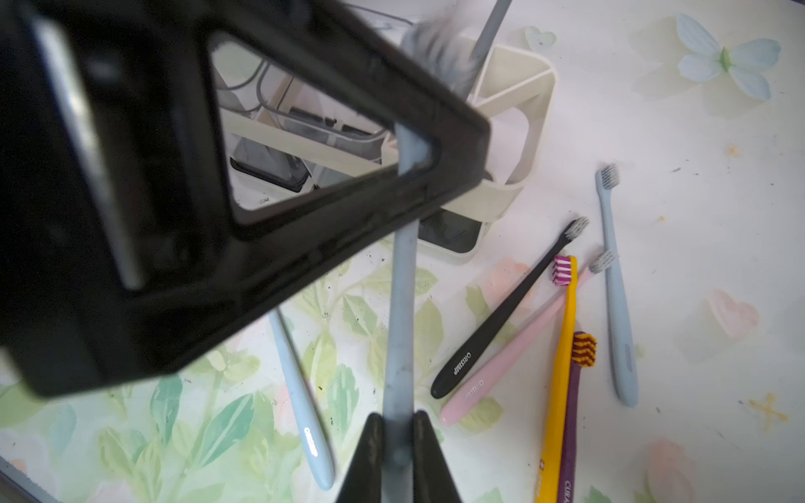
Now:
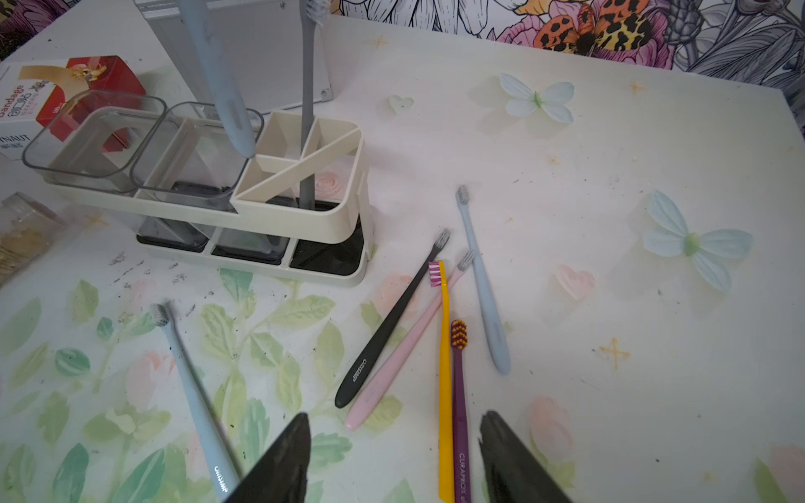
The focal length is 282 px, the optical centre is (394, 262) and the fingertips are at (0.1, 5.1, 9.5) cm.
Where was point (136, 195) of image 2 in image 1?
[257, 117]
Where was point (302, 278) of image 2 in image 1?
[403, 243]
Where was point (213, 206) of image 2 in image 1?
[351, 149]
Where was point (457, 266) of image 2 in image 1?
[588, 266]
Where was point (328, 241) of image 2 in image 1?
[478, 220]
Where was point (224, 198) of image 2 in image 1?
[372, 143]
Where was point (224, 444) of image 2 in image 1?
[313, 405]
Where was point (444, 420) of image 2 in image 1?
[552, 441]
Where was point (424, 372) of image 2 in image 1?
[531, 381]
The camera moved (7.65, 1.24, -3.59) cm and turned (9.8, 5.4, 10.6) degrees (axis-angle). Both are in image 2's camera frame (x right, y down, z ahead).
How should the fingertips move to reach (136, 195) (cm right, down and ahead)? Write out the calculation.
Same point in image 1: (257, 117)
Lens distortion: small
Without the rotation = (257, 117) rotated by (-9.8, -5.4, -10.6) degrees = (212, 196)
Parallax in x = 212 − 136 = 76 px
Pixels from centre = 212 − 394 = -182 px
Depth = (focal length × move right − pixels from centre × move ahead) / parallax = (282 × 7.65 − (-182) × (-3.59)) / 76 = (2157.3 − 653.38) / 76 = 1503.92 / 76 = 19.8 cm
Right of the camera ≈ -18.2 cm
Down from the camera ≈ -4.4 cm
Offset = (right, down, depth) − fingertips = (-18.2, -4.4, 19.8) − (0.1, 5.1, 9.5) = (-18.3, -9.5, 10.3) cm
Between the fingers? no
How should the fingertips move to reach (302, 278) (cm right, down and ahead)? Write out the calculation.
Same point in image 1: (403, 243)
Lens distortion: small
Without the rotation = (403, 243) rotated by (-9.8, -5.4, -10.6) degrees = (377, 292)
Parallax in x = 377 − 302 = 75 px
Pixels from centre = 377 − 394 = -17 px
Depth = (focal length × move right − pixels from centre × move ahead) / parallax = (282 × 7.65 − (-17) × (-3.59)) / 75 = (2157.3 − 61.03) / 75 = 2096.27 / 75 = 28.0 cm
Right of the camera = (x − centre x) × depth / focal length = (302 − 394) × 28.0 / 282 = -9.1 cm
Down from the camera = (y − centre y) × depth / focal length = (278 − 262) × 28.0 / 282 = 1.6 cm
Offset = (right, down, depth) − fingertips = (-9.1, 1.6, 28.0) − (0.1, 5.1, 9.5) = (-9.2, -3.5, 18.5) cm
Between the fingers? no
